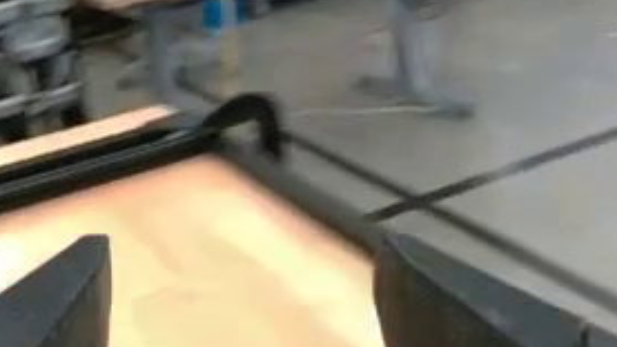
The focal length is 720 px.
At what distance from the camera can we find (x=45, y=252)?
55.5 centimetres

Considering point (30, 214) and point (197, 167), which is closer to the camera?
point (30, 214)

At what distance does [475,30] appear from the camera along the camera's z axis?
167.21 inches

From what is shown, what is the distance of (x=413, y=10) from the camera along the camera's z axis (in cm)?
310.1

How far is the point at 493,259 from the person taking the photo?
2103 mm

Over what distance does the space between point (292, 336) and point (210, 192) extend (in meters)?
0.223

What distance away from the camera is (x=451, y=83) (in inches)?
136.88

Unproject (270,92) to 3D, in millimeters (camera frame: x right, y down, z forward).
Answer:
(-201, -403, 3582)

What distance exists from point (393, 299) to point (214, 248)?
1.501ft

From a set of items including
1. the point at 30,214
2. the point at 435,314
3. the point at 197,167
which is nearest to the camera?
the point at 435,314

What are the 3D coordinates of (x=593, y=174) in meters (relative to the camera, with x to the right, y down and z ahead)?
(0.899, -0.001, 2.542)

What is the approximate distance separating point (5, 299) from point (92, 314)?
12 millimetres

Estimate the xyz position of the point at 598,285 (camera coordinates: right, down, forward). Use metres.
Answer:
(0.704, 0.278, 1.978)

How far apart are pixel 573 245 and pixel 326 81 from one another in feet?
5.798

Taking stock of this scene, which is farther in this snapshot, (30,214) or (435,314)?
(30,214)

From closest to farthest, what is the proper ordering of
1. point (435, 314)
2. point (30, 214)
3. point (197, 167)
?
point (435, 314) < point (30, 214) < point (197, 167)

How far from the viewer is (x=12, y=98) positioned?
2.118 metres

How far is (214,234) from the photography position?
1.865 feet

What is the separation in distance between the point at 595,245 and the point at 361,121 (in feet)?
3.937

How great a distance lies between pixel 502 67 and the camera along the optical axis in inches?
142.07

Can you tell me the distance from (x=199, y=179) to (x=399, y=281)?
1.895 feet

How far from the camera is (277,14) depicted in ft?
16.765
